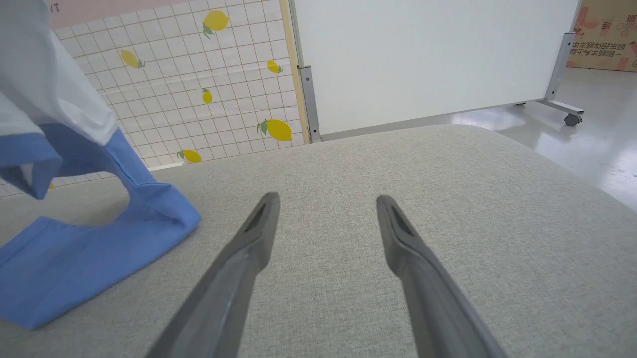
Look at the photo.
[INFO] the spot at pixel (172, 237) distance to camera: 227 millimetres.
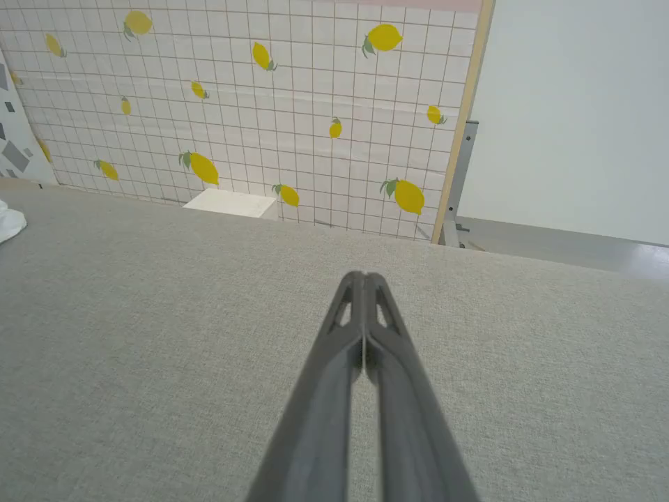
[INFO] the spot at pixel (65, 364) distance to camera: 253 millimetres.
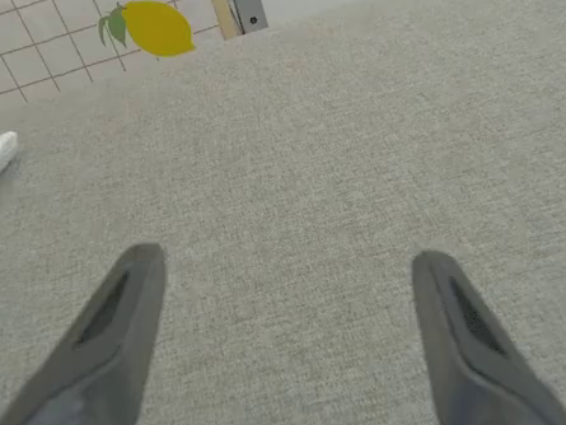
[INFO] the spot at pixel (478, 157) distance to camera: 224 millimetres.
